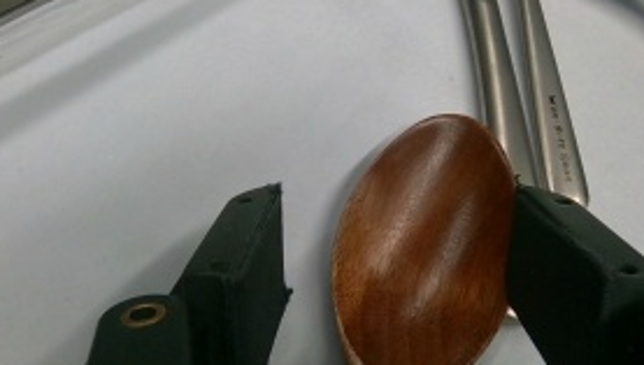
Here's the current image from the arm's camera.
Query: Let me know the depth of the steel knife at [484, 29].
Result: 16.2 cm or so.
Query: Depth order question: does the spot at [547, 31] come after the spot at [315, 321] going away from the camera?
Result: yes
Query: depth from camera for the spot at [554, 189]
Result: Approximately 13.9 cm.
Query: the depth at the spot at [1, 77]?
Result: That's 13.5 cm.
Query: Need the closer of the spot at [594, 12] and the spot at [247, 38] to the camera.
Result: Closer: the spot at [247, 38]
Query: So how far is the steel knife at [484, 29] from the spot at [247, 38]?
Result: Close to 7.6 cm.
